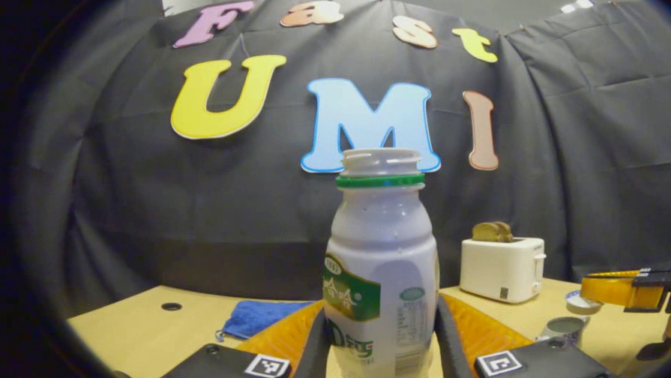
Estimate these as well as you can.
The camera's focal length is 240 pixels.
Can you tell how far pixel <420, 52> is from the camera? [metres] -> 0.710 metres
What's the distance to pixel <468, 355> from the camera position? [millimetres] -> 60 millimetres
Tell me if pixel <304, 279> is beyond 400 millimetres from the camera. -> yep
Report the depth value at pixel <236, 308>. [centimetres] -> 42.3 centimetres
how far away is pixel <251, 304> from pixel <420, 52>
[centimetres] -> 100.9 centimetres
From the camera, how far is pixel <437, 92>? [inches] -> 26.9 inches
